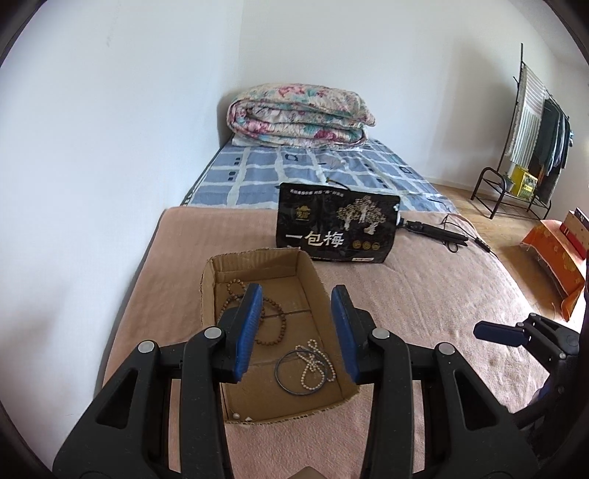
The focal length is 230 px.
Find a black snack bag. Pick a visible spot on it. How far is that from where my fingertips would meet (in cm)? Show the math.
Where the fingertips would meet: pixel (294, 292), depth ≈ 13.1 cm
Black snack bag: pixel (336, 227), depth ≈ 42.8 cm
Ahead = object depth - fingertip depth = 42.8 - 13.1 = 29.7 cm
Right of the fingertips ≈ 7.9 cm
Down from the fingertips ≈ -4.4 cm
Straight-line distance = √(ahead² + right² + down²) = √(29.7² + 7.9² + (-4.4)²) = 31.0 cm
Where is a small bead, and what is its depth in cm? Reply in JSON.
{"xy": [236, 416], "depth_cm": 20.6}
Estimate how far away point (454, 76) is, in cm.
117.9
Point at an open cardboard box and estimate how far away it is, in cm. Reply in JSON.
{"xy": [317, 280], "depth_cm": 34.1}
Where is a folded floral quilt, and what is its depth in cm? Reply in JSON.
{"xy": [297, 115], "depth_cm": 99.8}
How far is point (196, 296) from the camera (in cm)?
35.4
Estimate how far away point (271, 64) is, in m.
1.17
